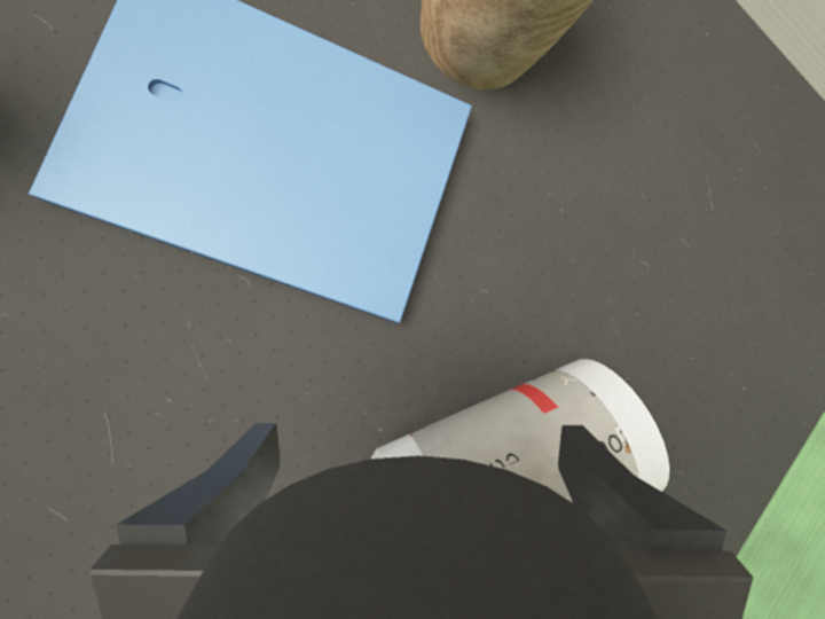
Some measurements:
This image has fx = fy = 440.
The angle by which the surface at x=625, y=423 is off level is 22 deg.
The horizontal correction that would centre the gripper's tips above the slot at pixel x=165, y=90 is 0.175m.
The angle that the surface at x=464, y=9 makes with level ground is 88 deg.
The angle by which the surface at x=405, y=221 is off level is 0 deg.
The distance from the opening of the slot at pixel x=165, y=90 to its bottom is 0.004m.
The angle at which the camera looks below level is 78 deg.
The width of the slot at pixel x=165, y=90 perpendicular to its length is 0.008m.
